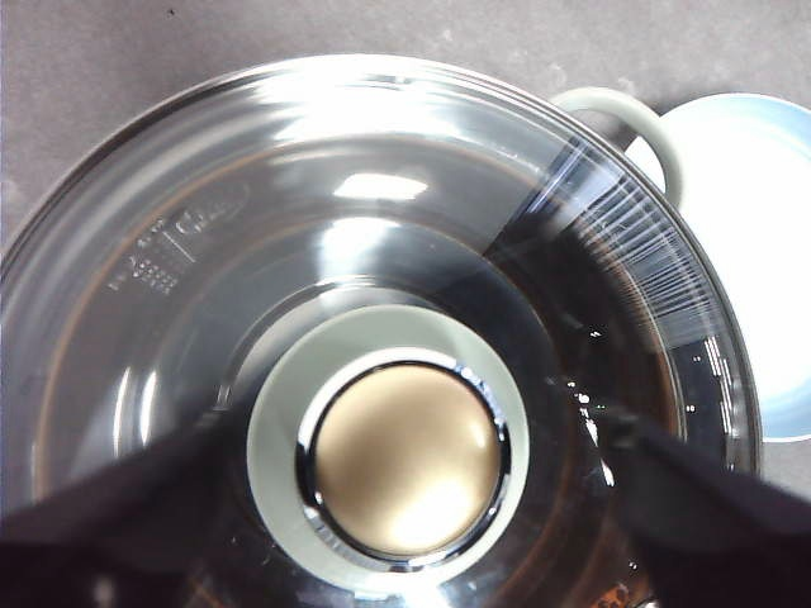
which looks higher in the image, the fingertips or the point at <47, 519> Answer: The fingertips are higher in the image.
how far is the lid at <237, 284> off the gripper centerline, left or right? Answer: Close to 0.054m to the left.
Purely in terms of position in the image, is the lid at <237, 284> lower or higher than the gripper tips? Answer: The lid at <237, 284> is higher in the image.
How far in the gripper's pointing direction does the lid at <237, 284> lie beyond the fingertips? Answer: Something like 0.051m.
